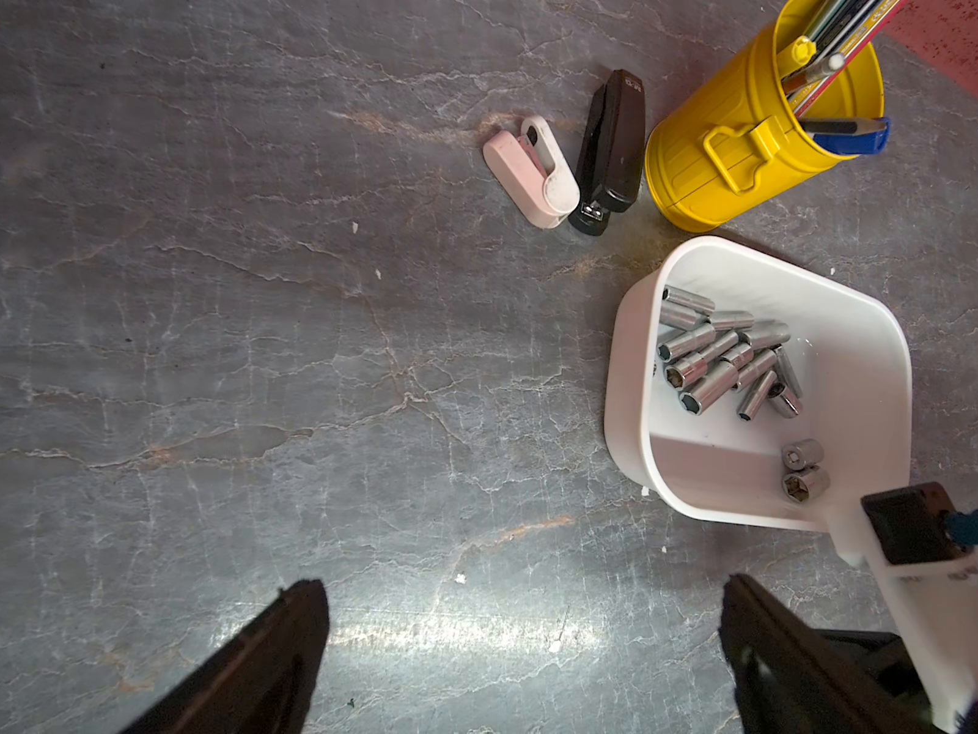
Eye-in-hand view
> Which side of the frame should the arm head for if it wants to avoid the yellow cup: left or right?
a) right
b) left
b
> With the camera turned upside down around its lens axis, which side of the small pink stapler near 524,159 would the yellow cup be on, left or right?
a) left
b) right
a
